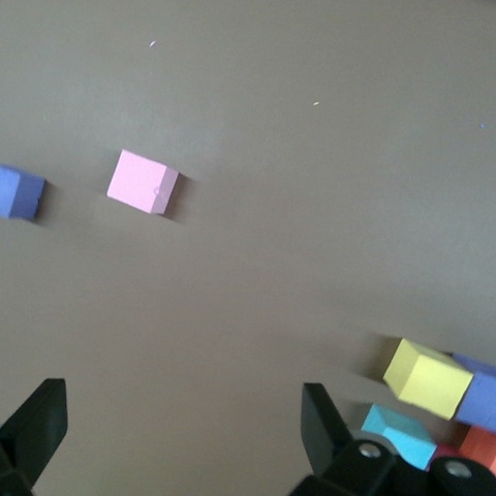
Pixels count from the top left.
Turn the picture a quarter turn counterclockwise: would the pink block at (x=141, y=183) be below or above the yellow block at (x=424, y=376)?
Below.
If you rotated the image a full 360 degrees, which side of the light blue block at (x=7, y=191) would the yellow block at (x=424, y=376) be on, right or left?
Right.
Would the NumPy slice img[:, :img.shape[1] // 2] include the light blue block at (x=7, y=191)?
Yes.
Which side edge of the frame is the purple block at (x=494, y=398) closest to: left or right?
Right.
